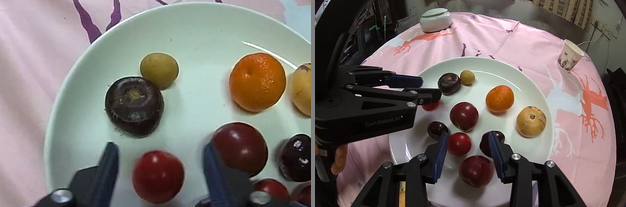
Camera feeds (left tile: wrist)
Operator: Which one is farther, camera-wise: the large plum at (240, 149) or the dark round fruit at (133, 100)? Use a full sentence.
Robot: Looking at the large plum at (240, 149) and the dark round fruit at (133, 100), the one further back is the dark round fruit.
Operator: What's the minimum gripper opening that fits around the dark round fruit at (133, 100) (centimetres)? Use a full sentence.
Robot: To grasp the dark round fruit at (133, 100), the gripper must open about 4.1 cm.
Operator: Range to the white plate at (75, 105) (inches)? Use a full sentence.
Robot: The distance from the camera to the white plate at (75, 105) is 6.5 in.
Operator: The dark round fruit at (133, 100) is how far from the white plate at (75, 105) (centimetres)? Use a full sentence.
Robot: The vector from the white plate at (75, 105) to the dark round fruit at (133, 100) has a length of 3.9 cm.
